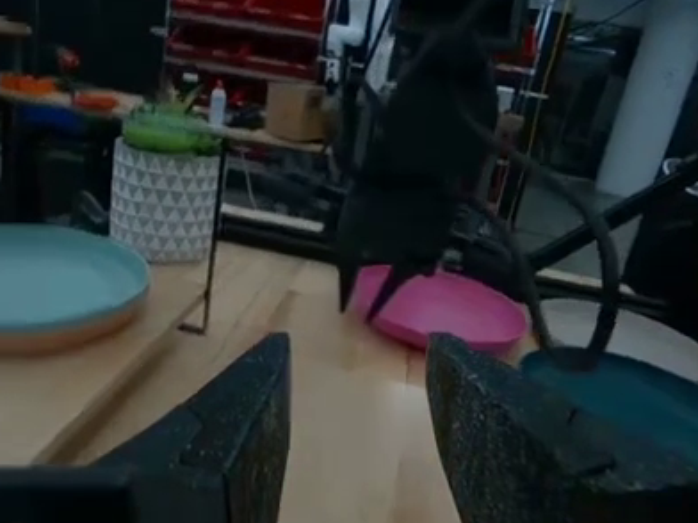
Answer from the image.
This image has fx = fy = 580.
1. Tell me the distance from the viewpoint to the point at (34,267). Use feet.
1.5
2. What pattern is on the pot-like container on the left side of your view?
It has a repeating pattern of small triangles in grey and white.
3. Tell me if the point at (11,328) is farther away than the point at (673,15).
no
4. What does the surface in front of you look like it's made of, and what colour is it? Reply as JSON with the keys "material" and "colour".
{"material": "wood", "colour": "light brown"}
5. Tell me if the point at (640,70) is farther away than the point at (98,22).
yes
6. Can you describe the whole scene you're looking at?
Your two dark gripper fingers reach over a light wooden table with several round plates or shallow dishes on it, including a bright pink one. Another dark robot arm with a gripper and a looping cable hangs over the table ahead of you. Behind it are a patterned container with something green on top, a shelf with a cardboard box and a white bottle, and racks of red bins.
